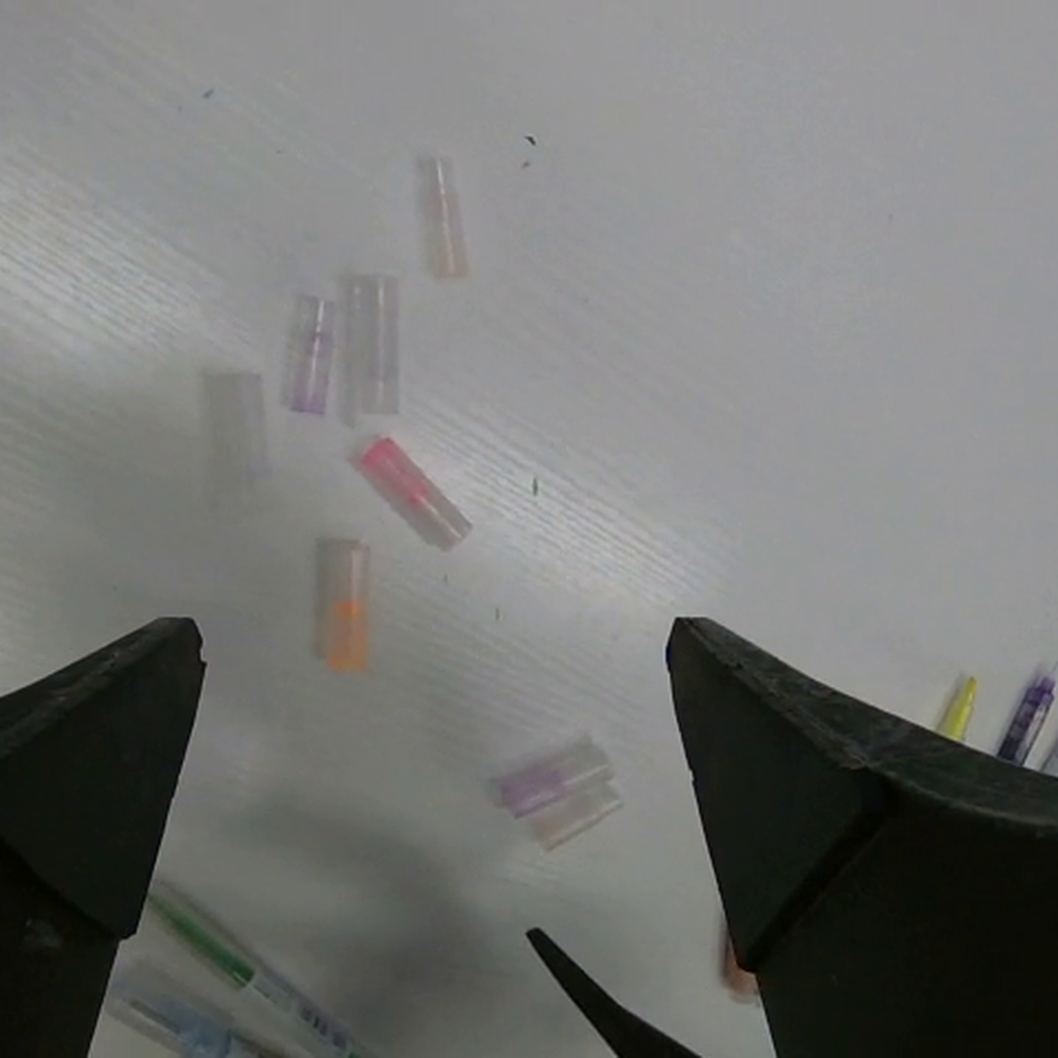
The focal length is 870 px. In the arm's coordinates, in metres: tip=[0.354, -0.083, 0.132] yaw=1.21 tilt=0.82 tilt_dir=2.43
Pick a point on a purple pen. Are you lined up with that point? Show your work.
Purple pen: at (1026, 726)
Spot straight below the gripper: (309, 548)
Offset right in the picture ≈ 0.311 m
Offset up in the picture ≈ -0.097 m
Picture right, in the arm's axes = (cos(yaw), sin(yaw)) = (cos(1.21), sin(1.21)) = (0.353, 0.936)
Picture up, in the arm's axes = (-sin(yaw), cos(yaw)) = (-0.936, 0.353)
Move = offset right × picture right + offset up × picture up = 0.311 × (0.353, 0.936) + (-0.097) × (-0.936, 0.353) = (0.201, 0.257) m
Target = tip + move = (0.354, -0.083) + (0.201, 0.257) = (0.555, 0.174) m
Length of the move = √(0.201² + 0.257²) = 0.326 m
Lined up (within 0.02 m)? 0.326 ≥ 0.02, so no
